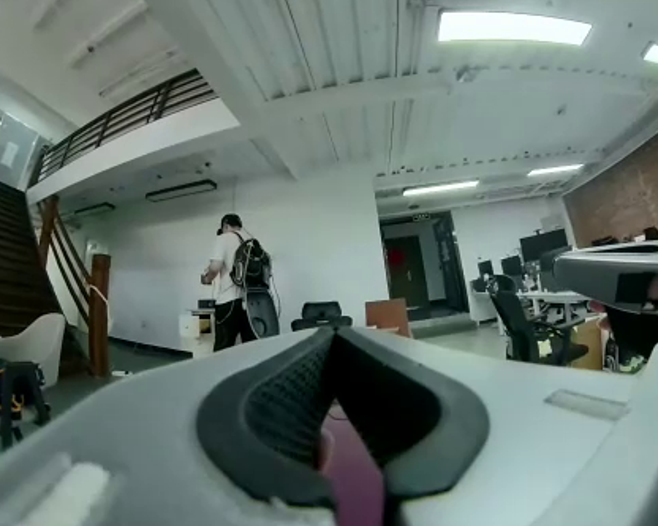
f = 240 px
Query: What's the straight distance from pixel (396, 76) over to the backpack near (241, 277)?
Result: Best guess: 2.19 meters.
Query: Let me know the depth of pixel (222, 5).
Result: 0.87 meters or so.
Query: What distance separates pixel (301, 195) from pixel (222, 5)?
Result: My estimate is 2.27 meters.
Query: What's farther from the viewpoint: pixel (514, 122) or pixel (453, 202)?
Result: Pixel (453, 202) is further away.
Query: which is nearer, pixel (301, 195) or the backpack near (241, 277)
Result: The backpack near (241, 277) sits closer.
